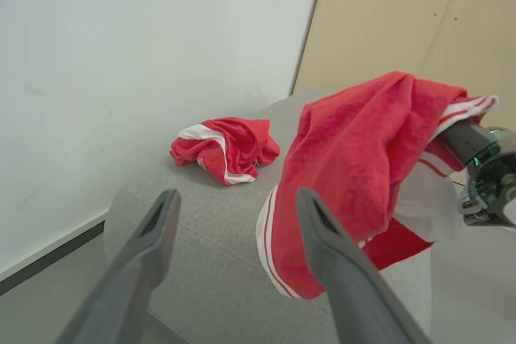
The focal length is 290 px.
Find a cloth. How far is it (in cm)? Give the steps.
Position in the image: (230, 144)
Endpoints: (175, 159), (276, 143)
Apparent size = √((276 - 175)² + (159 - 143)²) = 102 px
Physical size ≈ 19.4 cm
Depth = focal length · physical size / apparent size = 290 · 19.4 / 102 = 55.2 cm
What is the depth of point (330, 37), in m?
1.512
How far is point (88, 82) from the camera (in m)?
0.623
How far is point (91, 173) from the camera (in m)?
0.730
